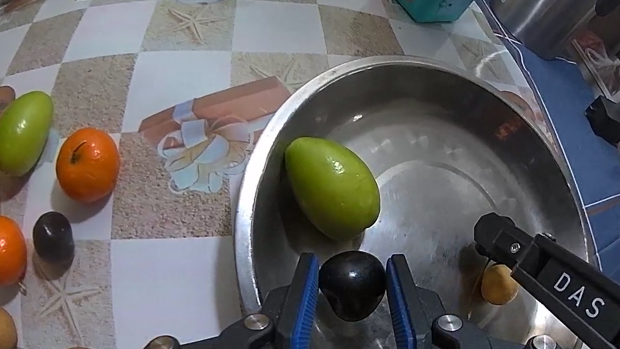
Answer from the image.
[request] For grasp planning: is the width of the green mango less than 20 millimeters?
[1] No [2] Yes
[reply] 1
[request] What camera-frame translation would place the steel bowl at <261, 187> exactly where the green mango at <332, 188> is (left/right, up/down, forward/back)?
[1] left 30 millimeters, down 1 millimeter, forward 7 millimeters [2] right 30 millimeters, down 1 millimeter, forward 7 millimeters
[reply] 2
